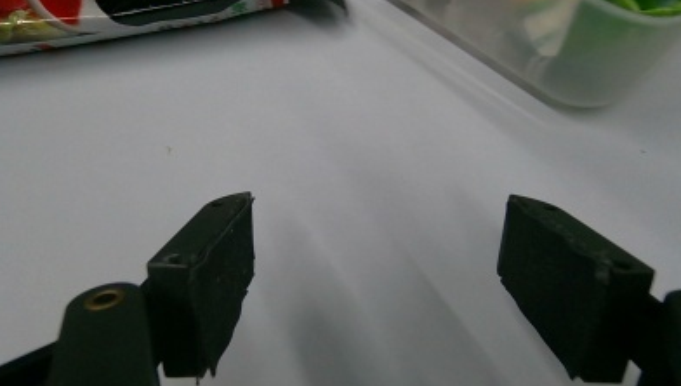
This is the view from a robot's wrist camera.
Input: the depth at the spot at pixel (659, 310) (cm)?
Output: 6.4
Input: Can you estimate how far the spot at pixel (52, 157) is from the spot at pixel (63, 219) (cm)?
Output: 3.5
Input: Now determine: the spot at pixel (19, 256) or the spot at pixel (47, 53), which is farther from the camera?
Output: spot at pixel (47, 53)
Input: What's the depth of the spot at pixel (304, 183) in this frame (cm)?
Output: 15.2
Input: Depth to the spot at pixel (52, 157), please. I need it in cm.
Output: 16.0
Input: What distance is the spot at pixel (268, 353) from the camera at (cm)?
Output: 11.7
Input: Camera-to-spot at pixel (63, 219) range (cm)?
Output: 14.3
Input: How far are the spot at pixel (659, 310) and the spot at pixel (47, 53) from each other (cm)?
Output: 26.5
